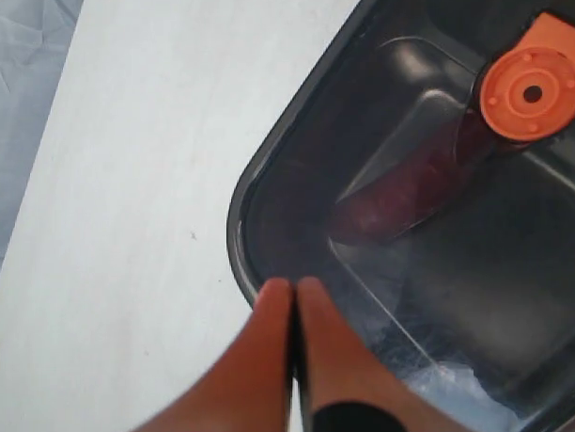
1. What's the distance from my viewpoint to pixel (383, 416)?
It's 64 mm away.
2. which one is more distant pixel (77, 313) or pixel (494, 276)
Pixel (77, 313) sits farther back.
3. Pixel (77, 313) from pixel (494, 276), distance?
Just about 329 mm.
4. Along the viewing direction, how far away is pixel (275, 300)?
That's 103 mm.
5. How far from the camera would you say pixel (212, 60) is?
Somewhere near 324 mm.
6. Judging from the image, how far is pixel (275, 300) from pixel (383, 416)?
That's roughly 42 mm.
7. Say whether pixel (371, 142) sits closer to the lens than pixel (50, 218) does. Reply YES or NO.
YES
